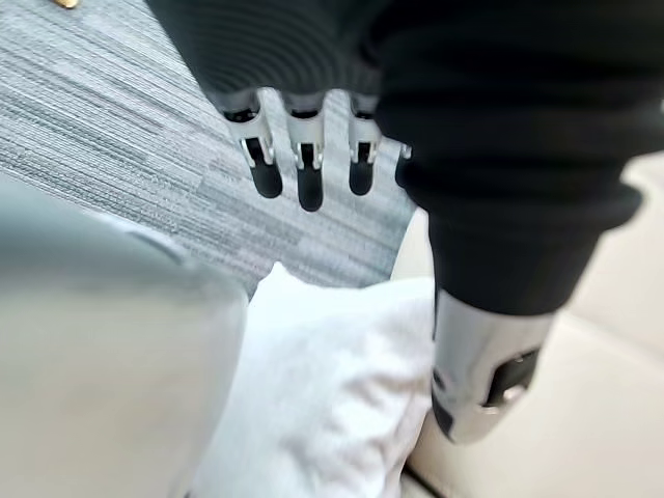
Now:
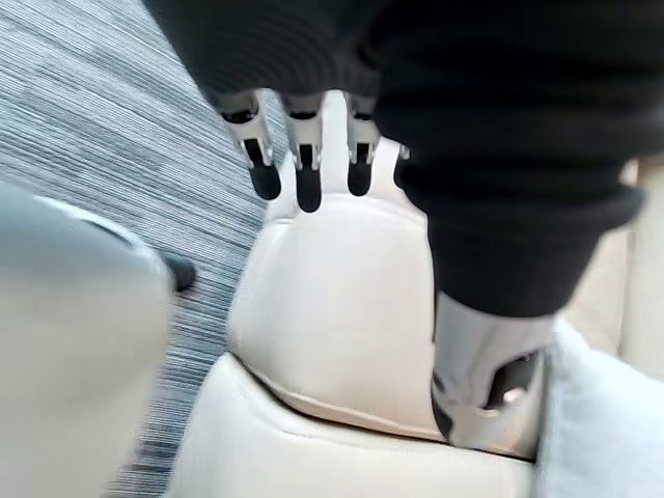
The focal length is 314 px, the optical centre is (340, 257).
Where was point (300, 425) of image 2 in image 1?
out of view
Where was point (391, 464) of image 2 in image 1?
out of view
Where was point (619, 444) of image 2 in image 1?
out of view
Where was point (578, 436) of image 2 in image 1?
out of view
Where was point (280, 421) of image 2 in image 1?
out of view
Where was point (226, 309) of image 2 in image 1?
hidden
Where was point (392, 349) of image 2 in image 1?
out of view
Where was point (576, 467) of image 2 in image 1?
out of view
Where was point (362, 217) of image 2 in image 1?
hidden
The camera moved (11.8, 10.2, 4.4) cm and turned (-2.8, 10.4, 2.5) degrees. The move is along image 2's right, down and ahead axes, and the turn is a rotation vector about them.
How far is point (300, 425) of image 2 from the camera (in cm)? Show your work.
Match in image 1: out of view, so can't triangulate
Estimated depth ~ 27.5 cm
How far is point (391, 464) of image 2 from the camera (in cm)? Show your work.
Match in image 1: out of view, so can't triangulate
Estimated depth ~ 28.6 cm
